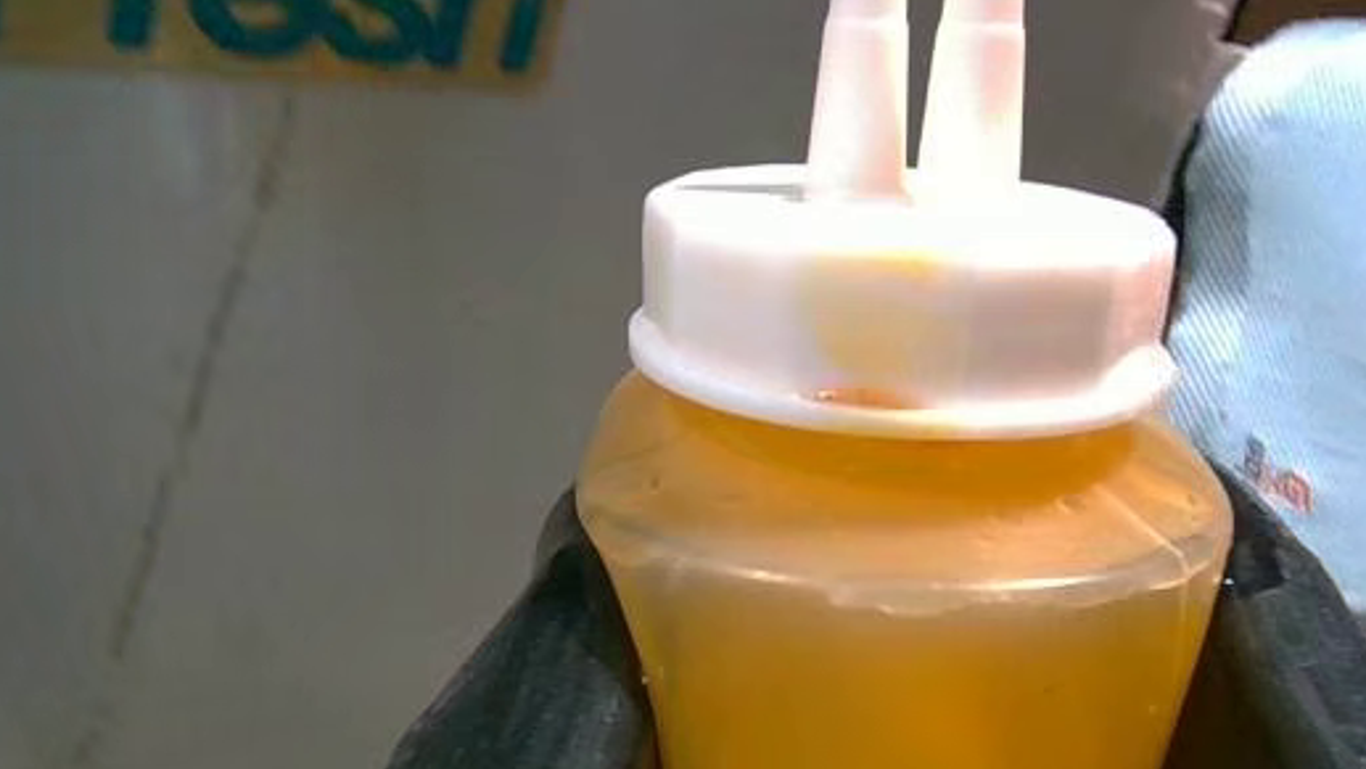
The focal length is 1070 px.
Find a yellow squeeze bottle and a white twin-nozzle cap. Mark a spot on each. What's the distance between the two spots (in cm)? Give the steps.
Yellow squeeze bottle: pixel (912, 550), depth ≈ 6.0 cm
White twin-nozzle cap: pixel (955, 299), depth ≈ 5.9 cm
Difference in the image plane ≈ 1.4 cm
Depth difference = 6.0 - 5.9 = 0.1 cm
Distance = sqrt(difference in the image plane^2 + depth difference^2) = sqrt(1.4^2 + 0.1^2) = 1.4 cm
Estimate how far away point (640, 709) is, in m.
0.063
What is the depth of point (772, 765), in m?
0.063
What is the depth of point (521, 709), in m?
0.061
